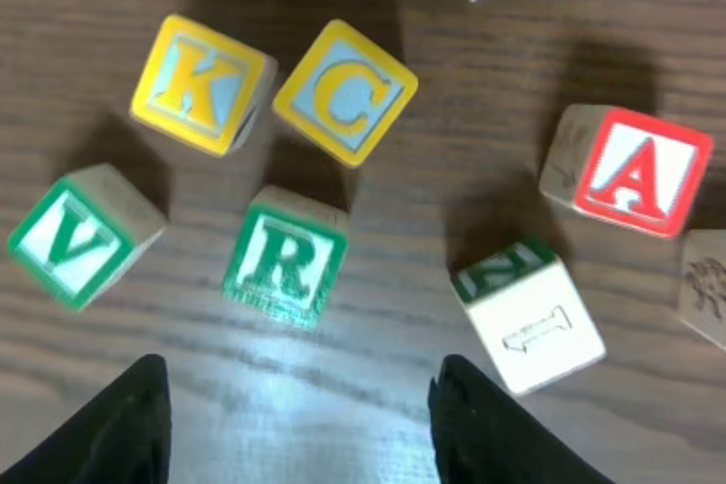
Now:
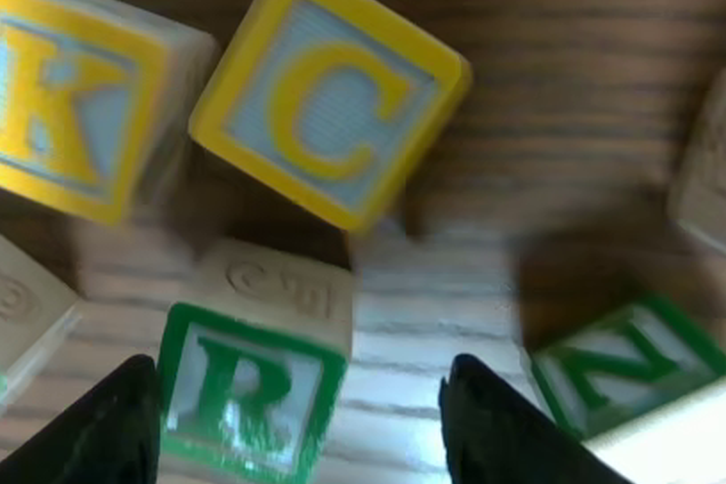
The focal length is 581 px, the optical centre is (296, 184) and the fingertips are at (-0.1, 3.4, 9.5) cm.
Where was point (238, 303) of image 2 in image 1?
[287, 207]
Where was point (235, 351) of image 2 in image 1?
[284, 232]
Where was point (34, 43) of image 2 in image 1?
[193, 50]
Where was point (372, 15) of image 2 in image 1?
[374, 51]
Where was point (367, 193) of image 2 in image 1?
[364, 142]
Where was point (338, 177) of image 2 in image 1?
[349, 133]
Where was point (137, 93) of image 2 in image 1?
[245, 82]
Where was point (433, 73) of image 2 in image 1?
[402, 83]
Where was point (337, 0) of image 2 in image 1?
[357, 42]
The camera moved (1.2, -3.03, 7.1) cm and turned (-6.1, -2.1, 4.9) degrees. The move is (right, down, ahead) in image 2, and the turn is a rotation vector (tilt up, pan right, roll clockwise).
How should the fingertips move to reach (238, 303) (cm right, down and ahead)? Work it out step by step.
In image 1: (287, 207)
Lens distortion: small
With the camera's turn undone = (287, 207) rotated by (6.1, 2.1, -4.9) degrees = (308, 145)
Disparity in y = 145 - 303 = -158 px
Pixels from centre = 145 - 184 = -39 px
Depth = (focal length * move down - pixels from centre * move ahead) / disparity = (581 * (-3.03) - (-39) * 7.1) / (-158) = (-1760.43 - (-276.9)) / (-158) = -1483.53 / (-158) = 9.4 cm
Right of the camera = (x - centre x) * depth / focal length = (238 - 296) * 9.4 / 581 = -0.9 cm
Down from the camera = (y - centre y) * depth / focal length = (303 - 184) * 9.4 / 581 = 1.9 cm
Offset = (right, down, depth) - fingertips = (-0.9, 1.9, 9.4) - (-0.1, 3.4, 9.5) = (-0.8, -1.5, -0.1) cm
Between the fingers? maybe
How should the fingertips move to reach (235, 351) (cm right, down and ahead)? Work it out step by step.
In image 1: (284, 232)
Lens distortion: small
With the camera's turn undone = (284, 232) rotated by (6.1, 2.1, -4.9) degrees = (307, 170)
Disparity in y = 170 - 351 = -181 px
Pixels from centre = 170 - 184 = -14 px
Depth = (focal length * move down - pixels from centre * move ahead) / disparity = (581 * (-3.03) - (-14) * 7.1) / (-181) = (-1760.43 - (-99.4)) / (-181) = -1661.03 / (-181) = 9.2 cm
Right of the camera = (x - centre x) * depth / focal length = (235 - 296) * 9.2 / 581 = -1.0 cm
Down from the camera = (y - centre y) * depth / focal length = (351 - 184) * 9.2 / 581 = 2.6 cm
Offset = (right, down, depth) - fingertips = (-1.0, 2.6, 9.2) - (-0.1, 3.4, 9.5) = (-0.9, -0.8, -0.3) cm
Between the fingers? yes
